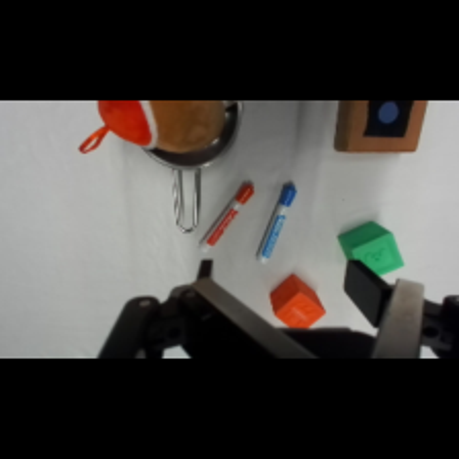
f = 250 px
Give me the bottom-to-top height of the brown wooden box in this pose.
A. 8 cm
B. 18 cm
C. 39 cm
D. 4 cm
D

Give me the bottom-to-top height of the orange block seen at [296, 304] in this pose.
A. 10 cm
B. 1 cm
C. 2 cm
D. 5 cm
D

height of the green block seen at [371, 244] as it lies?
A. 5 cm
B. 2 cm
A

